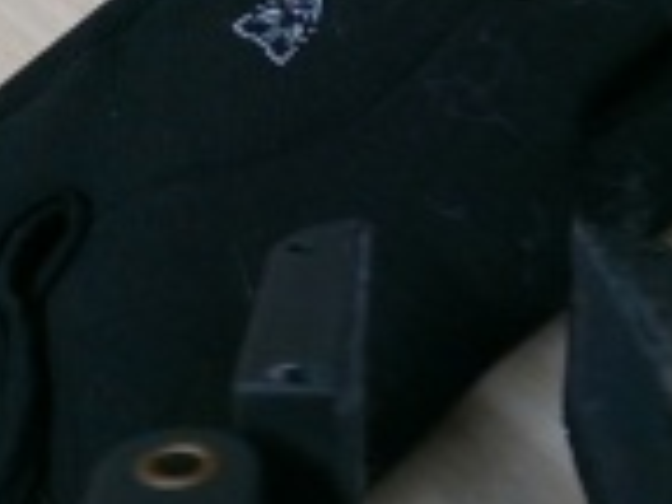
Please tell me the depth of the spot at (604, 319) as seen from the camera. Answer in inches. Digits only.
3.4
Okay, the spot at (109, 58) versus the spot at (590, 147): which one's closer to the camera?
spot at (590, 147)
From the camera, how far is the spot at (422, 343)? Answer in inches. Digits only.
4.7
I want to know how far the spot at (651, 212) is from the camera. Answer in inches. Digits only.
5.0
